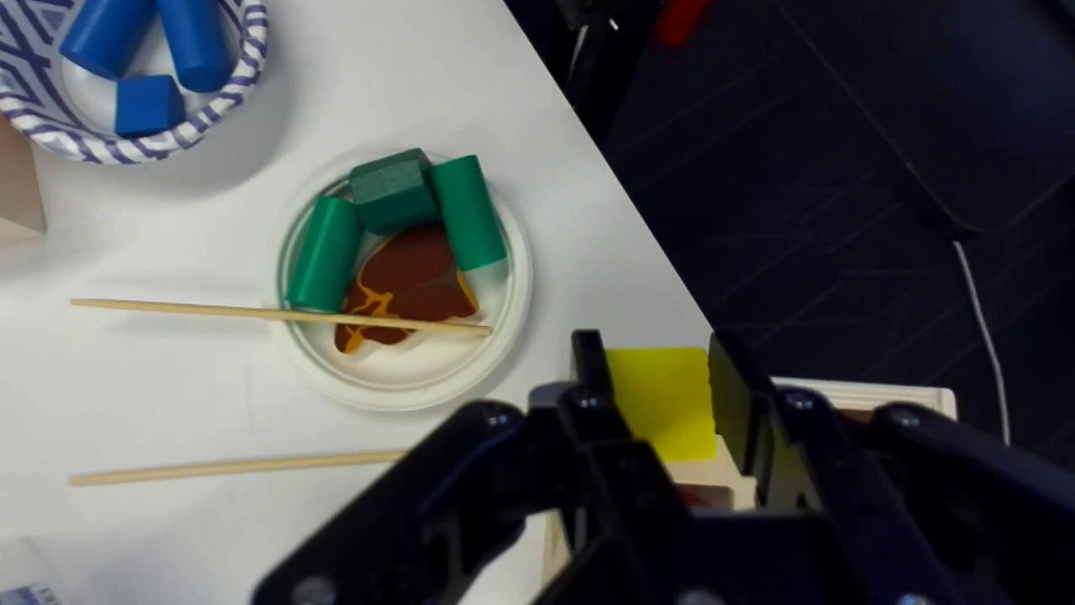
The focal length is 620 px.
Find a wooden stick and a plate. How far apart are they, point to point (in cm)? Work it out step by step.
Wooden stick: at (278, 314), depth: about 33.7 cm
Plate: at (395, 395), depth: about 34.2 cm
Difference in the image plane: about 7.7 cm
Depth difference = 34.2 - 33.7 = 0.5 cm
Straight-line distance = sqrt(difference in the image plane^2 + depth difference^2) = sqrt(7.7^2 + 0.5^2) = 7.7 cm
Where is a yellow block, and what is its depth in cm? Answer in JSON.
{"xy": [664, 402], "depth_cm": 17.2}
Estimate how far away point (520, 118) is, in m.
0.391
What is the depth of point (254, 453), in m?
0.345
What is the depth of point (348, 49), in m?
0.389
